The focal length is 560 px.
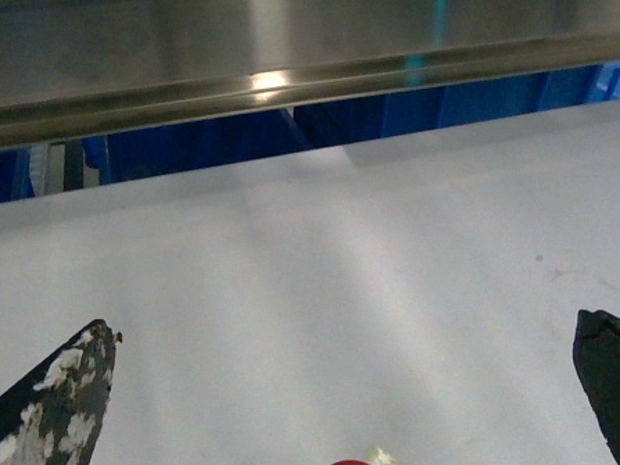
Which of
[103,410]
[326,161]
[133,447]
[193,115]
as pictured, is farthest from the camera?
[326,161]

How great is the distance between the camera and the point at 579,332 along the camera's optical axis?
0.11 m

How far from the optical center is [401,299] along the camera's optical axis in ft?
1.34

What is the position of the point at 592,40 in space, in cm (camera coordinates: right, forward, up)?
(25.0, 48.9, 17.0)

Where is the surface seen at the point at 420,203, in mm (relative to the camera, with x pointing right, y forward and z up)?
(94, 480, 26)

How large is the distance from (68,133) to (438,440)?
0.31 m

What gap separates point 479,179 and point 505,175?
2.8 cm

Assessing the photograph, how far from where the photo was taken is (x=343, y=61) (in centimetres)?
41.6

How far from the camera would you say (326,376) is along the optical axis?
0.36 meters

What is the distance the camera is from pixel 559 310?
0.41m

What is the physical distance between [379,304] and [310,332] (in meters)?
0.06

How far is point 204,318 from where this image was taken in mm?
383

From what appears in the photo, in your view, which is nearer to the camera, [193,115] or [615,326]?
[615,326]

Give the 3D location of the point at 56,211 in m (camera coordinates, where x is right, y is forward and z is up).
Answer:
(-0.202, 0.438, 0.017)

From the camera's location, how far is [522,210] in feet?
1.59

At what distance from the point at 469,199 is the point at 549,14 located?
6.48 inches

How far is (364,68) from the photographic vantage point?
42.6 cm

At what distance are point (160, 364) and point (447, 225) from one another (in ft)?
0.82

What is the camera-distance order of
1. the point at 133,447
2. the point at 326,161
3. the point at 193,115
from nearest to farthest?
the point at 133,447, the point at 193,115, the point at 326,161

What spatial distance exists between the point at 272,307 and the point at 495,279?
0.17 meters

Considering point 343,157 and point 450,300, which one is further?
point 343,157

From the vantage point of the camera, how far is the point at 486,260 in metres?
0.44
